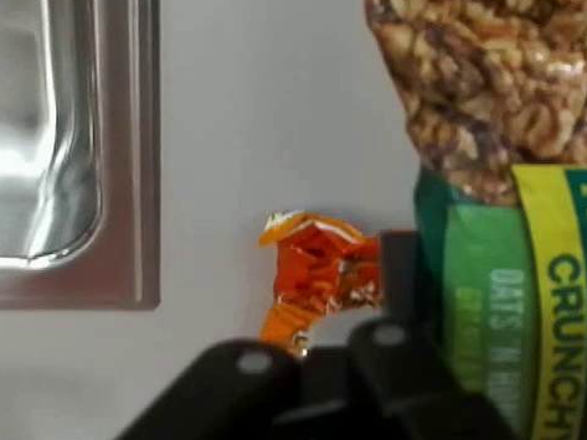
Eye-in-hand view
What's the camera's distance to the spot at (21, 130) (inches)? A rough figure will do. 24 inches
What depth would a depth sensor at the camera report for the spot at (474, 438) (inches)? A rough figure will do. 4 inches
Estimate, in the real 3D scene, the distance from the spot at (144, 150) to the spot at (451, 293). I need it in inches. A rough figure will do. 15 inches
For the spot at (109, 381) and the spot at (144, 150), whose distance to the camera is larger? The spot at (109, 381)
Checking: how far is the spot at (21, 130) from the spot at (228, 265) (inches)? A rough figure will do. 7 inches
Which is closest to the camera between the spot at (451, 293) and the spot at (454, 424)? The spot at (454, 424)
